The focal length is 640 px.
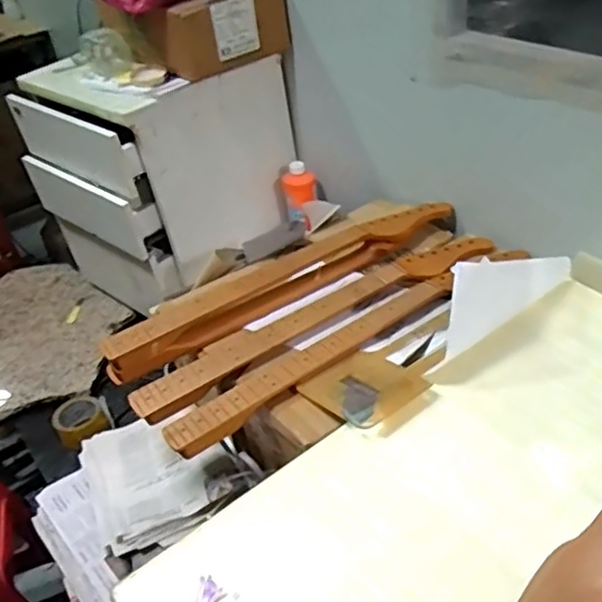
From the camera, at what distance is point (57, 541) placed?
3.418 ft

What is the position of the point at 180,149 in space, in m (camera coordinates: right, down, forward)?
(-0.226, -0.288, 1.261)

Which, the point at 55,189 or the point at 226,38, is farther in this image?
the point at 55,189

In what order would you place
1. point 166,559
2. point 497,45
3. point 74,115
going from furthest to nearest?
1. point 74,115
2. point 497,45
3. point 166,559

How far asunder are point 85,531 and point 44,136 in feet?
2.618

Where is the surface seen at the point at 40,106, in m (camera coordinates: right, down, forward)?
(-0.503, -0.377, 1.318)

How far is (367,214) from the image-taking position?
4.045ft

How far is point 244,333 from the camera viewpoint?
0.992m

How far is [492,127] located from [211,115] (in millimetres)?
540

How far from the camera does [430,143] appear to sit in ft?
4.267

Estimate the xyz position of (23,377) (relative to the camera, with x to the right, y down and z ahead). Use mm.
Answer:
(-591, 165, 1437)

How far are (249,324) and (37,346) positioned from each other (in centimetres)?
71.1

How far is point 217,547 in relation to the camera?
27.14 inches

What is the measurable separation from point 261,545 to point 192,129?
0.834 metres

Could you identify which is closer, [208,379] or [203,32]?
[208,379]

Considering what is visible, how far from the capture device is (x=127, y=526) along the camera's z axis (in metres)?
0.957

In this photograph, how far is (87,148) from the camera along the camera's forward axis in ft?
4.309

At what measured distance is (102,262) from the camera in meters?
1.686

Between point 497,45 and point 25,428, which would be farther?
point 25,428

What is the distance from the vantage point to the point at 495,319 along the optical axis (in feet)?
2.789

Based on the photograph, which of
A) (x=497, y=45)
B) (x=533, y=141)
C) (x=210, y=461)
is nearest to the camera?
(x=497, y=45)

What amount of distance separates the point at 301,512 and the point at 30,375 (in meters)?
0.919

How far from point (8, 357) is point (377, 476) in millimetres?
1043
